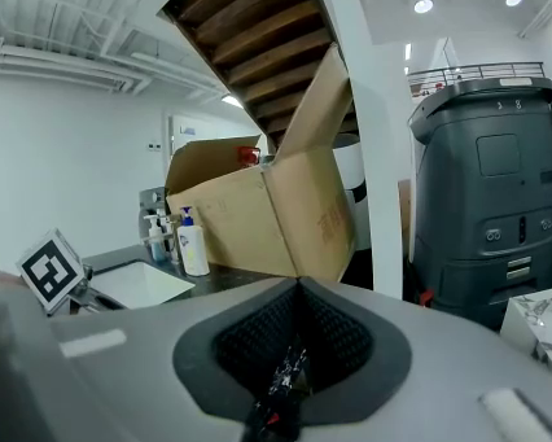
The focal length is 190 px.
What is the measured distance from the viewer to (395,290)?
22.24 inches

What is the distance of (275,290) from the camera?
102mm

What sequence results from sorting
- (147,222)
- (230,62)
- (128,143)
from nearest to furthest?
(147,222) < (230,62) < (128,143)

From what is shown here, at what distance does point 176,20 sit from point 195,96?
1.62m

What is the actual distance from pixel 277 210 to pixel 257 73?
1903mm

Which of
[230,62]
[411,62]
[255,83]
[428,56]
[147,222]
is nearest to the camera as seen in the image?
[147,222]

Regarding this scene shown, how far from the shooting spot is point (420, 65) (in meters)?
3.30

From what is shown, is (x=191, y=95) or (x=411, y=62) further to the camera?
(x=411, y=62)

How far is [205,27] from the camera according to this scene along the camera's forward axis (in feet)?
4.08

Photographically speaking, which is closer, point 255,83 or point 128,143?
point 255,83

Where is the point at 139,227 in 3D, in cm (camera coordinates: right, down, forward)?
(-108.4, 8.4, 144.1)

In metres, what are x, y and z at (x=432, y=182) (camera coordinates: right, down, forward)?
(0.565, -0.122, 0.571)

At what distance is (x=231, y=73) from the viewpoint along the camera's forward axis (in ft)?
5.64

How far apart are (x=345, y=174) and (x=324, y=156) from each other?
60.1cm

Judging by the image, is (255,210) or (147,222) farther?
(147,222)

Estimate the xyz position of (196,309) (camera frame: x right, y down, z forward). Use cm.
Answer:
(-3.5, 3.9, 8.3)

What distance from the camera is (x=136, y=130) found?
7.271 ft

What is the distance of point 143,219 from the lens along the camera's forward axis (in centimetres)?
134.6

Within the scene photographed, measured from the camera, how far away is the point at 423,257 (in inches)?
28.01

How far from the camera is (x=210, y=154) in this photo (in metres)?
0.76

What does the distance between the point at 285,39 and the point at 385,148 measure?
1.66m

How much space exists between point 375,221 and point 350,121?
1.98 m

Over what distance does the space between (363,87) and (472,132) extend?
0.38m
